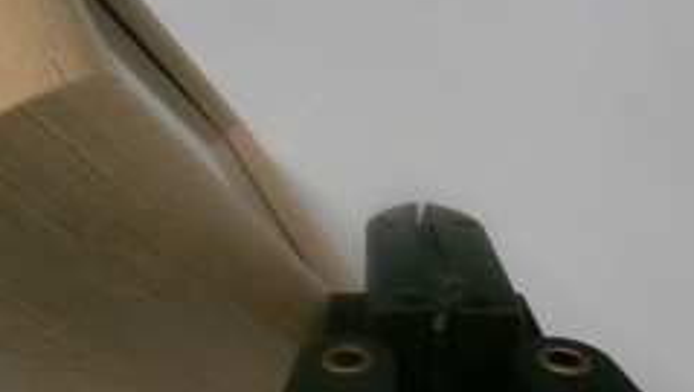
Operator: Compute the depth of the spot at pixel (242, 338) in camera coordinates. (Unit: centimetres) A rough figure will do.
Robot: 8 cm
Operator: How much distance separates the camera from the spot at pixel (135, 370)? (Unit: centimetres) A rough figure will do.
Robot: 8 cm
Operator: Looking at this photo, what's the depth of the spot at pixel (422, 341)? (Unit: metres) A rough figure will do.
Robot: 0.08 m
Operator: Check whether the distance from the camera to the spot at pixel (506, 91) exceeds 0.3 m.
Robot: nope
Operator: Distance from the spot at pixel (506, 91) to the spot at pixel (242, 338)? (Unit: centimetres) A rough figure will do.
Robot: 18 cm
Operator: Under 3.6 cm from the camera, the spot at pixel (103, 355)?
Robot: nope
